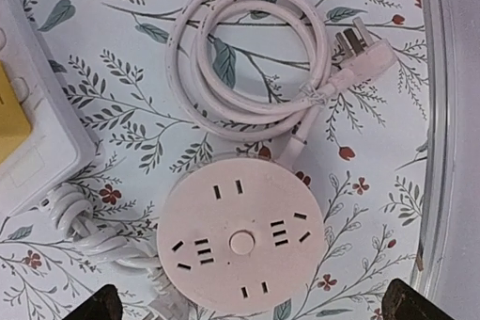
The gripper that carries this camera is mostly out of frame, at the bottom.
gripper move toward the power strip at (x=57, y=149): left by 113 mm, up by 12 mm, forward by 86 mm
